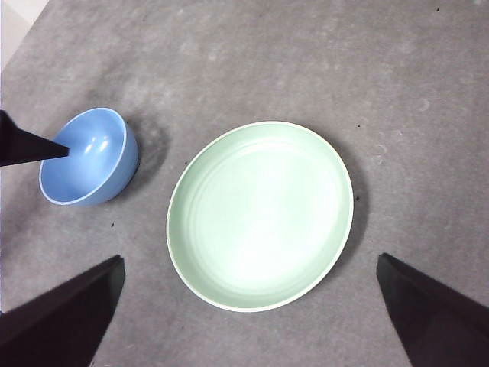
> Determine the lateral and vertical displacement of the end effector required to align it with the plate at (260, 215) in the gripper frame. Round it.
right: 1 cm, down: 9 cm
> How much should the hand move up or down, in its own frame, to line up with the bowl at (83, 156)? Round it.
down: 7 cm
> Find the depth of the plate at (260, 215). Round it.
36 cm
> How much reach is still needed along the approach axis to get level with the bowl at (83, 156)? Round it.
36 cm
